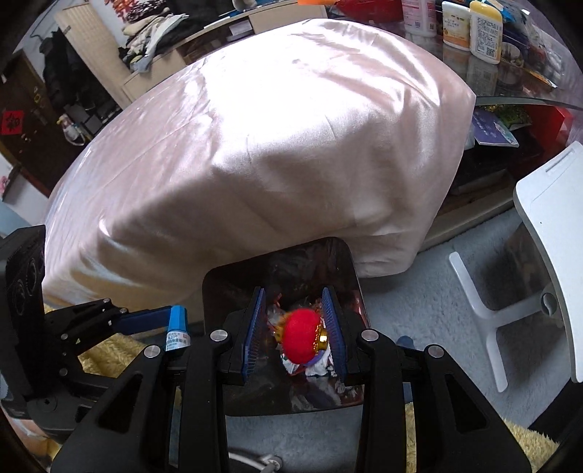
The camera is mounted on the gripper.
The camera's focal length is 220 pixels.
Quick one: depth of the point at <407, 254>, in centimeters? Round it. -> 28
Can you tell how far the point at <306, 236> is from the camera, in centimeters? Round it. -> 24
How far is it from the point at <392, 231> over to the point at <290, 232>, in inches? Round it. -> 4
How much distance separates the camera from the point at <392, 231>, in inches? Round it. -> 9
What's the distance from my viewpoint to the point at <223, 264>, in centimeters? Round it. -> 27
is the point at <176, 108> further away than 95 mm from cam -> Yes
